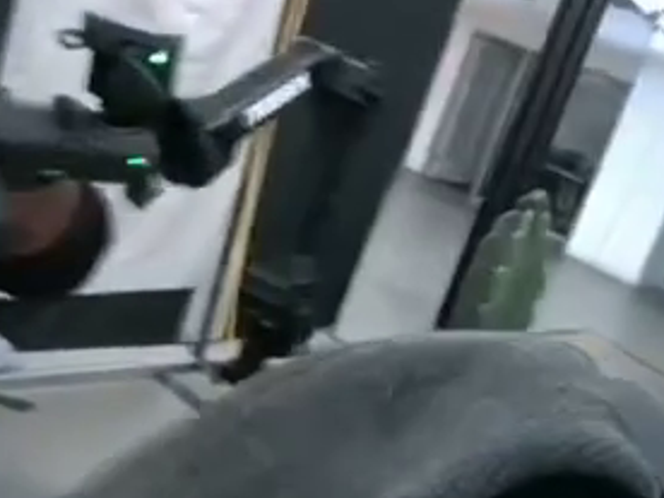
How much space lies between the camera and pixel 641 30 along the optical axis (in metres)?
4.874

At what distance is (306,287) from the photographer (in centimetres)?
94.4

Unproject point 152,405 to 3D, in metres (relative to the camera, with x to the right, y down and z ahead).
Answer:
(-0.598, 0.544, 2.875)

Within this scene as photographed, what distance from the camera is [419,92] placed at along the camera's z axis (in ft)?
11.387

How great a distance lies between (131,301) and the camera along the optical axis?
9.707ft

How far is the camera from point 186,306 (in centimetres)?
316.4

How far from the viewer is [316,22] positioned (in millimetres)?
2924

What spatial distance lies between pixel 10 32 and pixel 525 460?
237.3cm

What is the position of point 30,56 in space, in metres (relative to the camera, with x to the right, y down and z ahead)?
(-0.768, -0.502, 2.292)

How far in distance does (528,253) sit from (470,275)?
0.189 ft

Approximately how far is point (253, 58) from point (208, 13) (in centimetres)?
25.7

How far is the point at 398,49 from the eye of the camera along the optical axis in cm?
327.0

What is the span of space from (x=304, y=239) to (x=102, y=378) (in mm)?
2183

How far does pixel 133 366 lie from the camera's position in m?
3.049

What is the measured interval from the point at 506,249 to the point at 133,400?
2394mm

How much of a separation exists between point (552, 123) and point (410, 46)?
2688 mm

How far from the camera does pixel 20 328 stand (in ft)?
8.874

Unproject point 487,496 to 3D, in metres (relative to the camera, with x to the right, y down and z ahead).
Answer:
(0.013, 0.022, 0.066)
